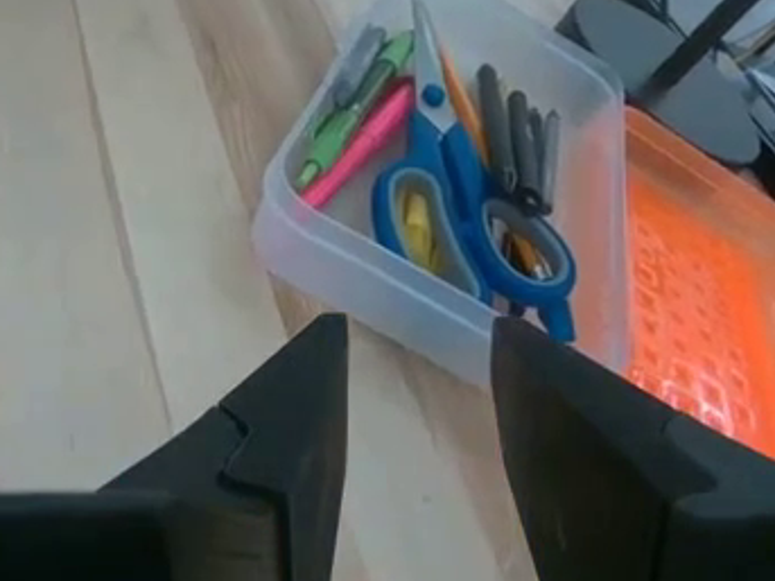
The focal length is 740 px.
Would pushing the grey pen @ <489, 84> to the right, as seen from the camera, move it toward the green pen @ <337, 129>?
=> No
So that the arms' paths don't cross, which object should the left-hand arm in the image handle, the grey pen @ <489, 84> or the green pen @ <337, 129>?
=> The green pen
